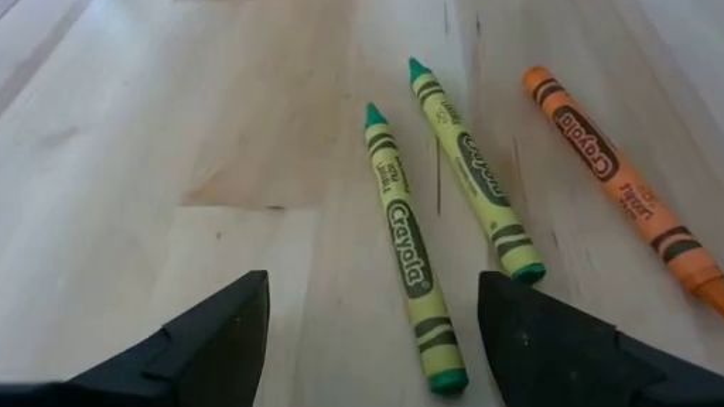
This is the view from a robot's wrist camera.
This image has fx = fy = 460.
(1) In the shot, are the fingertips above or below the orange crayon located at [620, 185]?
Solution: below
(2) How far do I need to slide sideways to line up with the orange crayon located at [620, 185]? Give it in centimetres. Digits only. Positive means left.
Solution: -6.6
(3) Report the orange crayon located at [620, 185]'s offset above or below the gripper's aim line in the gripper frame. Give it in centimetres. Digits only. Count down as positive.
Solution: -2.0
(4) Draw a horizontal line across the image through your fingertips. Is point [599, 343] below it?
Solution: yes
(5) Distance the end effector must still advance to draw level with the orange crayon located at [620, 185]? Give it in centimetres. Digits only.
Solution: 2.0
